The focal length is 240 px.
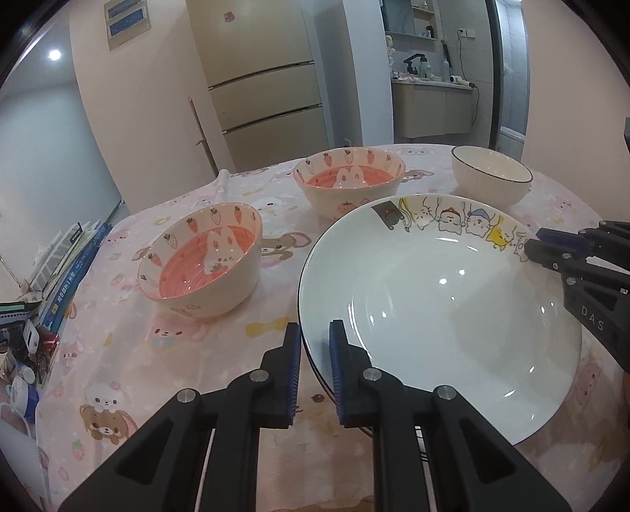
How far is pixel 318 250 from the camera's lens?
16.1 centimetres

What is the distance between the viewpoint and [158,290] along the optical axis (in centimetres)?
18.0

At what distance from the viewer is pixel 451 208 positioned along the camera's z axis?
189mm

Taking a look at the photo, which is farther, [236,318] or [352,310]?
[236,318]

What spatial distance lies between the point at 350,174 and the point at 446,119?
170.2cm

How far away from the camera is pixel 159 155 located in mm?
1261

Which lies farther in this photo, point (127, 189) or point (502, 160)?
point (127, 189)

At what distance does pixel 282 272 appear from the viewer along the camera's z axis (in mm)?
227

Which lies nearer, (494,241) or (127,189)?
(494,241)

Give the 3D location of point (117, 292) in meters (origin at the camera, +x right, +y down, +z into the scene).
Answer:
(-0.272, 0.037, 0.252)

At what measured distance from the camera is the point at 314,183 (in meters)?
0.286

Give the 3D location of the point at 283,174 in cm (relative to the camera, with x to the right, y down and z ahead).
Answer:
(-5.3, -15.8, 39.5)

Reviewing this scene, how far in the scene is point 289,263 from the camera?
9.30 inches

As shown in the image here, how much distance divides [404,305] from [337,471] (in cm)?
12.4

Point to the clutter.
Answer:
(24,339)

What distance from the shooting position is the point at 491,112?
1259 millimetres

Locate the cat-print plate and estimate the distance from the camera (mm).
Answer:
(433, 299), 168 mm

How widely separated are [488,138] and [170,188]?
256.1 centimetres

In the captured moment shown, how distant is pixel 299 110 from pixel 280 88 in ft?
0.513
